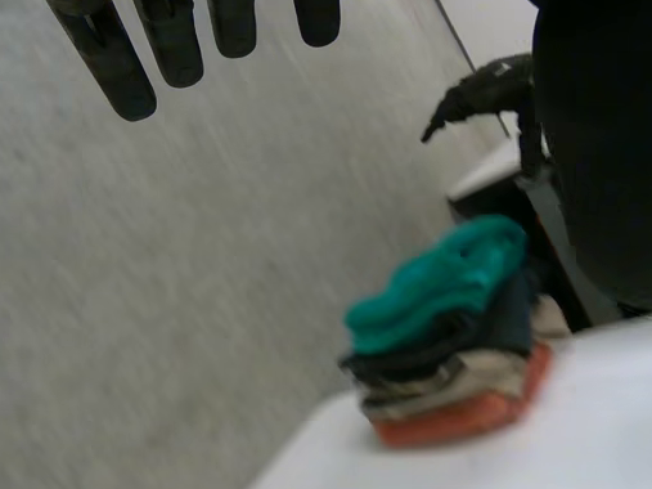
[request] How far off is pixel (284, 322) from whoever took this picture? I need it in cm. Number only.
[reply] 97.2
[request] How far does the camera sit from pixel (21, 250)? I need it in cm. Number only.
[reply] 66.1
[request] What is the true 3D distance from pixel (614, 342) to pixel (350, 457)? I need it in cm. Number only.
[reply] 37.9
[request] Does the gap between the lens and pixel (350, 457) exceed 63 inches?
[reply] no
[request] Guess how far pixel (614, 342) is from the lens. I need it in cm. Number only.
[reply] 62.3
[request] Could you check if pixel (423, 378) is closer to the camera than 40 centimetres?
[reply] no
